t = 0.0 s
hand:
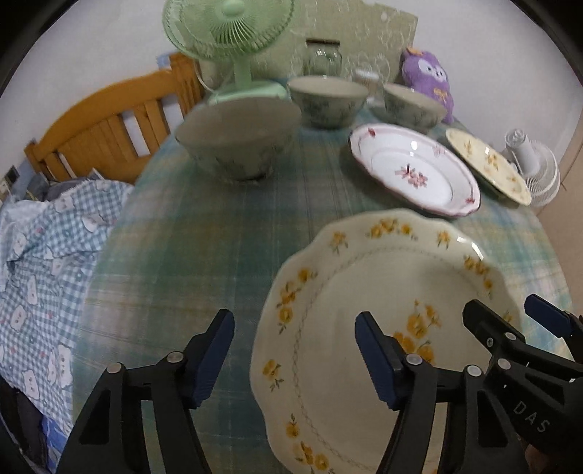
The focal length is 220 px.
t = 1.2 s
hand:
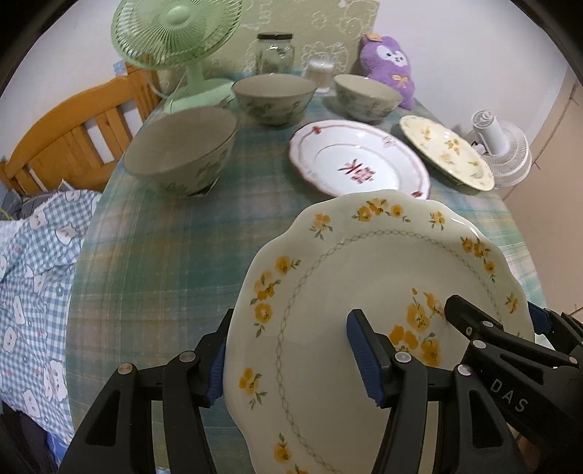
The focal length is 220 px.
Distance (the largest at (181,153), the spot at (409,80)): 53.2 cm
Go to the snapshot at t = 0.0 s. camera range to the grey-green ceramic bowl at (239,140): 15.0 cm
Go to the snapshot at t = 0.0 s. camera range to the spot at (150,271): 17.1 cm
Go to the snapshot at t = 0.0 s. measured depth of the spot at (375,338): 8.1 cm
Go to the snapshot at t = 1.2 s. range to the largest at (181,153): 21.7 cm
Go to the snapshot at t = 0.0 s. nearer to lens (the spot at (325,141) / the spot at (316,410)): the spot at (316,410)
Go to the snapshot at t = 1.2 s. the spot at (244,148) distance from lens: 27.8 cm
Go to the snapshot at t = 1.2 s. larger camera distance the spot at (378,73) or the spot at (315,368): the spot at (378,73)
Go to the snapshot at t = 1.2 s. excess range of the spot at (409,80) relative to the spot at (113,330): 21.1 cm
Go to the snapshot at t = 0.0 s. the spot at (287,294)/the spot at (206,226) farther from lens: the spot at (206,226)
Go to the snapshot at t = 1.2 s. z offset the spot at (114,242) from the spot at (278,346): 9.1 cm
